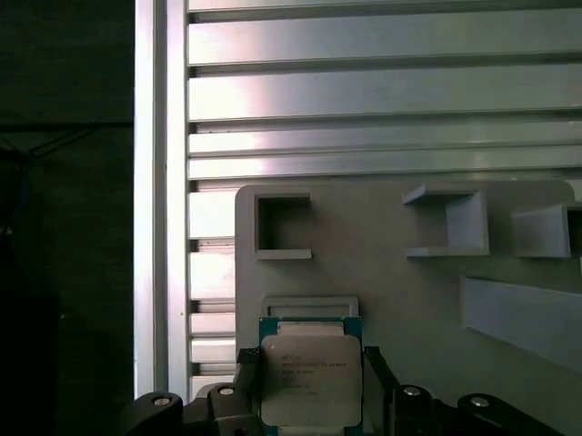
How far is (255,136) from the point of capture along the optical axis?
0.801 feet

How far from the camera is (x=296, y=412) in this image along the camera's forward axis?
150mm

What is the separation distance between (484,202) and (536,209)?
0.046 meters

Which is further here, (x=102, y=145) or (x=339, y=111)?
(x=102, y=145)

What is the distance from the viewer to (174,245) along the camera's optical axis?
9.42 inches

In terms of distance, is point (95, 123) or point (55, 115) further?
point (55, 115)

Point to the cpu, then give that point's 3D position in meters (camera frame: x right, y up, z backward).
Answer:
(309, 380), at (0.009, -0.066, -0.150)

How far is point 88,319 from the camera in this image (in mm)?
1064

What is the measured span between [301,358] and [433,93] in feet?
0.637

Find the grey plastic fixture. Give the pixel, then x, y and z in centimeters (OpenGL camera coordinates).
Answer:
(382,273), at (5.9, -3.3, -22.8)

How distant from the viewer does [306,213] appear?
233 mm

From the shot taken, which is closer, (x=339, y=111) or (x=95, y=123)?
(x=339, y=111)

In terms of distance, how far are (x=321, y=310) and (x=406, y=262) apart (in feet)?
0.204

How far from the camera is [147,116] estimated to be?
245 mm

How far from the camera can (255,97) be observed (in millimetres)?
246

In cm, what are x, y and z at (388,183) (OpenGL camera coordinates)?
(6.4, 2.5, -23.3)

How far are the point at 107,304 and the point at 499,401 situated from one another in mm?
1150

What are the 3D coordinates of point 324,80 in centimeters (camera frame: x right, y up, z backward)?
(2.4, 9.6, -24.5)

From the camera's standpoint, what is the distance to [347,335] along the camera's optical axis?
0.515 feet
